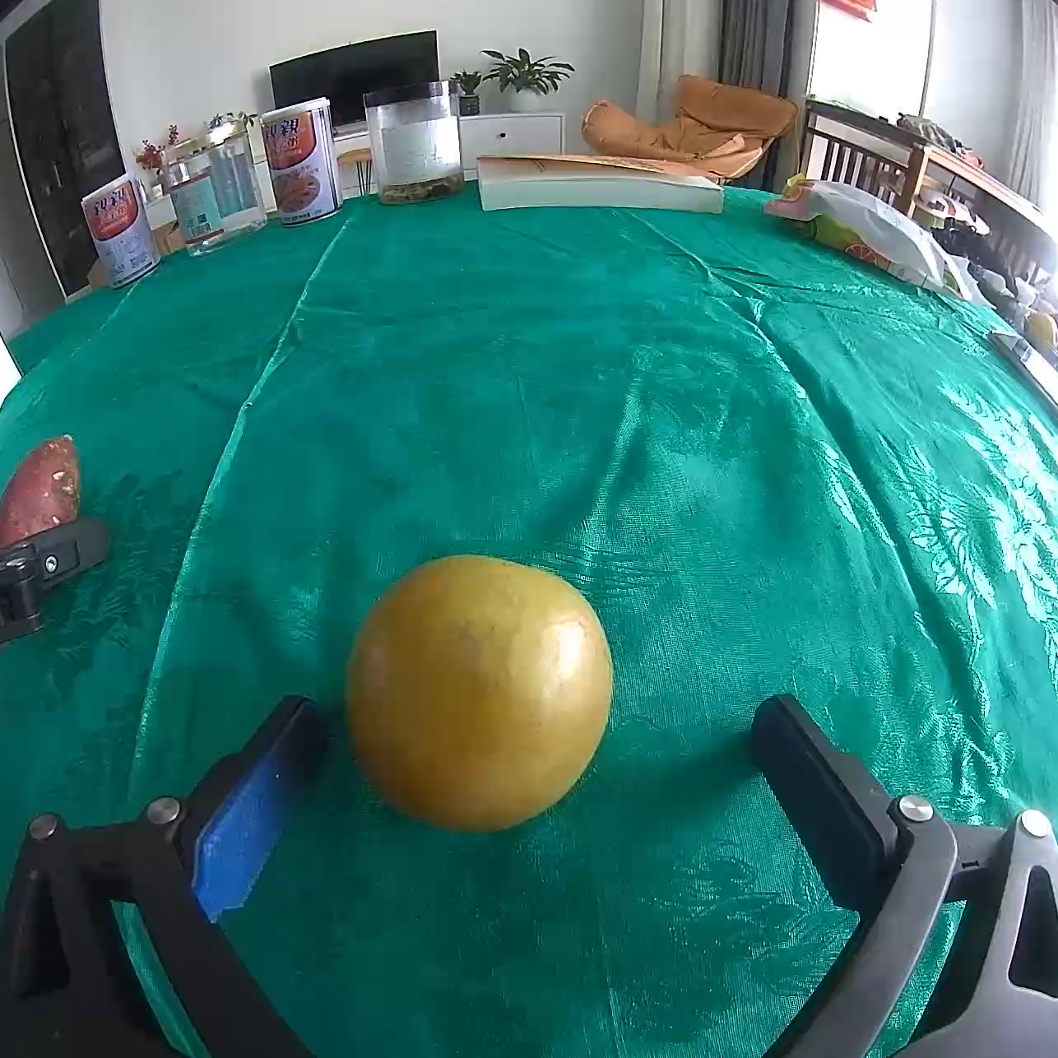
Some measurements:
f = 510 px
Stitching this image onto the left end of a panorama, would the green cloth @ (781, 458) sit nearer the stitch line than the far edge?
Yes
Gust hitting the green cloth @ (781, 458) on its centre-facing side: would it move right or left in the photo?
Right
